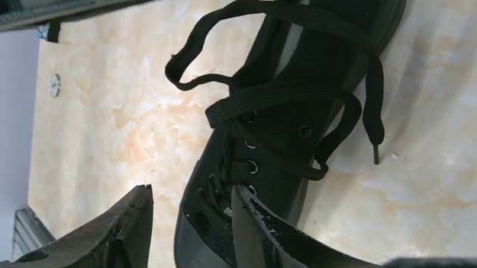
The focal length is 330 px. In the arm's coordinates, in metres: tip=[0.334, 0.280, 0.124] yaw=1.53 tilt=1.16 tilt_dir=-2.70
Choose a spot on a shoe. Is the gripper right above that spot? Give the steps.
Shoe: at (323, 38)
Where the gripper would land: (277, 186)
Offset right in the image ~ 0.040 m
Offset up in the image ~ 0.074 m
Image right, in the arm's axes = (cos(yaw), sin(yaw)) = (cos(1.53), sin(1.53)) = (0.041, 0.999)
Image up, in the arm's axes = (-sin(yaw), cos(yaw)) = (-0.999, 0.041)
Move = offset right * image right + offset up * image up = 0.040 * (0.041, 0.999) + 0.074 * (-0.999, 0.041) = (-0.072, 0.043) m
Target = tip + move = (0.334, 0.280) + (-0.072, 0.043) = (0.262, 0.323) m
Length of the move = sqrt((-0.072)**2 + 0.043**2) = 0.084 m
Lined up (within 0.02 m)? 0.084 >= 0.02, so no
